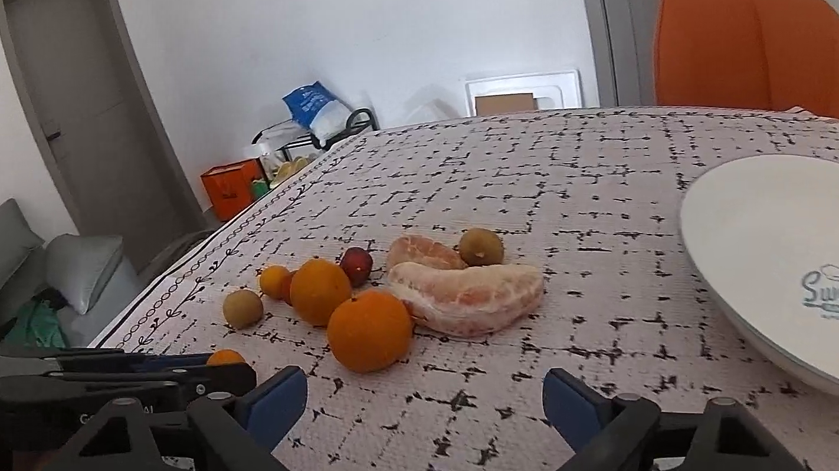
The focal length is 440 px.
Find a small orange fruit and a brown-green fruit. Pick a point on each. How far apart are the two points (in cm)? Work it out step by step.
Small orange fruit: pixel (373, 329), depth ≈ 20.9 cm
Brown-green fruit: pixel (481, 246), depth ≈ 25.7 cm
Offset across the image ≈ 7.1 cm
Depth offset = 25.7 - 20.9 = 4.8 cm
Total distance = √(offset across the image² + depth offset²) = √(7.1² + 4.8²) = 8.6 cm
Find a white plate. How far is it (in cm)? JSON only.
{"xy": [782, 236], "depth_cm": 20.0}
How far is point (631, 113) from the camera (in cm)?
43.6
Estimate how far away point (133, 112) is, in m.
2.140
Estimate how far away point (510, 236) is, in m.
0.291
